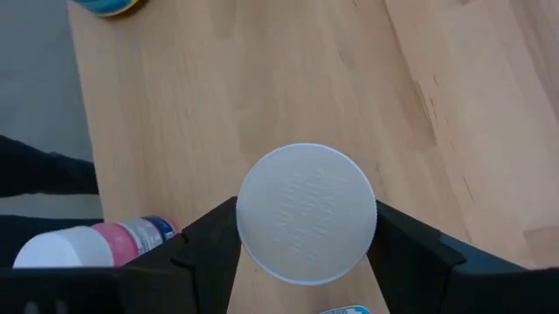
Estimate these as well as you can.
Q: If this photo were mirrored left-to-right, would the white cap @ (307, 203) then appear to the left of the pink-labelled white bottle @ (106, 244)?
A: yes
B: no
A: A
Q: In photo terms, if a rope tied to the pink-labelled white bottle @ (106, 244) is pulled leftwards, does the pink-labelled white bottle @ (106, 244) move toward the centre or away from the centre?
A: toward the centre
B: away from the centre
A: B
